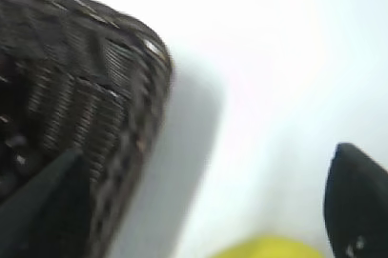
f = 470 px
* **left or right the basket seen at (111,81):** left
* **fingertips to the basket seen at (111,81) along approach axis (centimetres):** 19.4
